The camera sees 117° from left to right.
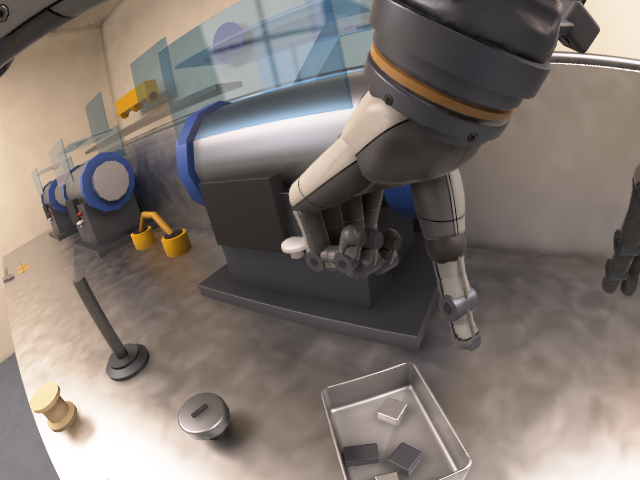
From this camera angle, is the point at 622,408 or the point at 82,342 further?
the point at 82,342

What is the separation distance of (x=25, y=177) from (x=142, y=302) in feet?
9.697

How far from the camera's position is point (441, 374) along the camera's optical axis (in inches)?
14.99

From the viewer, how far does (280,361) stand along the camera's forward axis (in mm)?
466

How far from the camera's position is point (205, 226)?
1139 mm

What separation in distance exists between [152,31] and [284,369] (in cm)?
304.0

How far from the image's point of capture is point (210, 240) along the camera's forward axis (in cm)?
101.0

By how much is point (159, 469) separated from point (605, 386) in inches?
23.68

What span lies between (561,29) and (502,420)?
15.20 inches

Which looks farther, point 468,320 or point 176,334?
point 176,334

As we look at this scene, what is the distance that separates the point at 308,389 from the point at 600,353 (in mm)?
442

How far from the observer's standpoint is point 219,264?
828 mm

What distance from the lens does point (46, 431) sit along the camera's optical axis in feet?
1.082

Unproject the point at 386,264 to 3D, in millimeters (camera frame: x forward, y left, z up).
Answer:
(190, -41, -15)

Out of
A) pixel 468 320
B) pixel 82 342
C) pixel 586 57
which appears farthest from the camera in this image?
pixel 82 342

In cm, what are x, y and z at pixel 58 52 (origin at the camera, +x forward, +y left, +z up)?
(210.5, 282.2, 202.3)

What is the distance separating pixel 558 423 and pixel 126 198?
4.999 feet

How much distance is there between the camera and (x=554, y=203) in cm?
51.3

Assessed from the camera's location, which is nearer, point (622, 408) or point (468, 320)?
point (468, 320)

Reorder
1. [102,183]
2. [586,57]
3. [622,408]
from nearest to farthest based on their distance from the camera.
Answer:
1. [622,408]
2. [586,57]
3. [102,183]

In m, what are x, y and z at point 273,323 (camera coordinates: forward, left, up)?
(0.558, 0.085, -0.153)

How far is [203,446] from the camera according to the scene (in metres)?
0.332

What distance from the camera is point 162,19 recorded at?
6.558 ft
